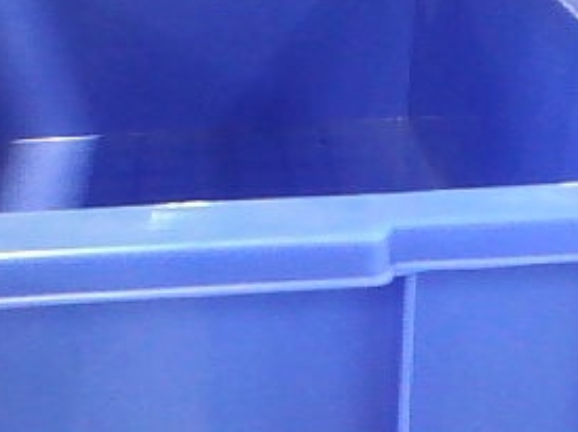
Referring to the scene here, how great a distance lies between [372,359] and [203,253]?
0.062 meters

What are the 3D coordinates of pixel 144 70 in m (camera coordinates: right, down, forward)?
(-0.097, -0.098, 0.705)

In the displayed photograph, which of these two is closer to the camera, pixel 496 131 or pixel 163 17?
pixel 496 131

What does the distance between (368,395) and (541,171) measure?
0.194m

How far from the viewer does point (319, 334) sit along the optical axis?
285 mm

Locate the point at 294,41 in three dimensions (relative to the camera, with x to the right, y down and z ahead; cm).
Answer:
(0.4, -11.8, 70.5)

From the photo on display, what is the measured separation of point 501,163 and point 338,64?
0.220 m

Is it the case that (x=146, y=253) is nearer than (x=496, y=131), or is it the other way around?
(x=146, y=253)

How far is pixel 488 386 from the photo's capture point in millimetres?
300

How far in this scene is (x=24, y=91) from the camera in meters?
0.705

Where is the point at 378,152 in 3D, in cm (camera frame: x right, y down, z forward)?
(5.8, -4.1, 67.7)

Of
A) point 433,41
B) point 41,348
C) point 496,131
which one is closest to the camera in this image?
point 41,348

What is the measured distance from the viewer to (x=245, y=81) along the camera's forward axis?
28.06 inches

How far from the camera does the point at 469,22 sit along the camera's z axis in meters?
0.573

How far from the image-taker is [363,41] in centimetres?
70.8

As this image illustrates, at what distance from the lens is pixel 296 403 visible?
0.296 m

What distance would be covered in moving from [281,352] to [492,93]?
0.283 m

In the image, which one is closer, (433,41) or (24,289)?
(24,289)

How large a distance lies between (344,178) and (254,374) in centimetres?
36.7

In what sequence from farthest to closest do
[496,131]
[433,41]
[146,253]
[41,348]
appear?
1. [433,41]
2. [496,131]
3. [41,348]
4. [146,253]

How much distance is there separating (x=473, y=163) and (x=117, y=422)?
0.324 metres

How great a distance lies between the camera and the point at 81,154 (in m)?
0.690

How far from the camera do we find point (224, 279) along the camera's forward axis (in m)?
0.265
